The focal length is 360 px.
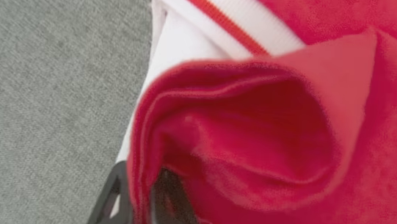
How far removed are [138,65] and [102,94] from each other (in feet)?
0.057

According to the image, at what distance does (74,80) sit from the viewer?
132 millimetres

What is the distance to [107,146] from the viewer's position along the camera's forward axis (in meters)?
0.130

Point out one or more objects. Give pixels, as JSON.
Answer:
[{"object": "garment", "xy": [382, 164]}]

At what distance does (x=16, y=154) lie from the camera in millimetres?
139

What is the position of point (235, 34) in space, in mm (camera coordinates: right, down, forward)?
(10, -22, 105)

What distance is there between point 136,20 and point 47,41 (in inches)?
1.43

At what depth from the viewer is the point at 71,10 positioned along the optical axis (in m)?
0.131

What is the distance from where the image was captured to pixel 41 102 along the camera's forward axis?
0.135m

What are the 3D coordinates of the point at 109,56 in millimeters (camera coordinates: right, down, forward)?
(-32, -20, 129)

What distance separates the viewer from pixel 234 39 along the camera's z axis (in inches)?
4.13

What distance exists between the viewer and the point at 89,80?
13.1cm

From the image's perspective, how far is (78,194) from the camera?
0.437 ft
